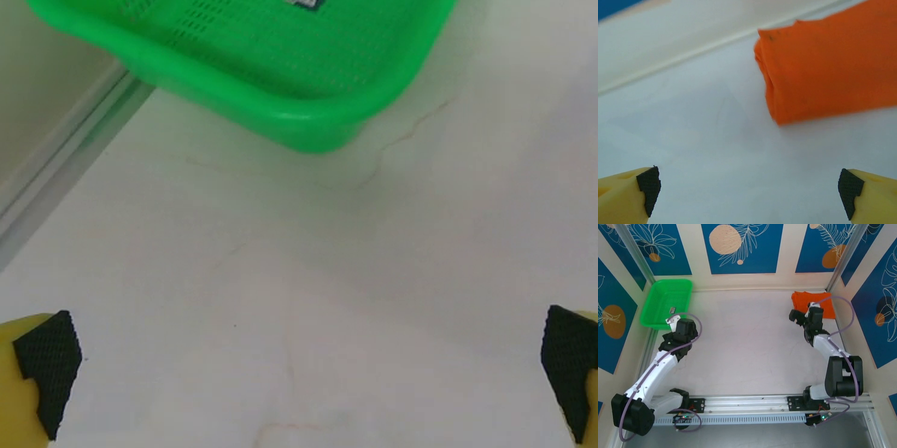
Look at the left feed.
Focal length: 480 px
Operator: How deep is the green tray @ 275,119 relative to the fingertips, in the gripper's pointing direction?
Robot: Approx. 154mm.
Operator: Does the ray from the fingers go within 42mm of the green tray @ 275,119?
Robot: yes
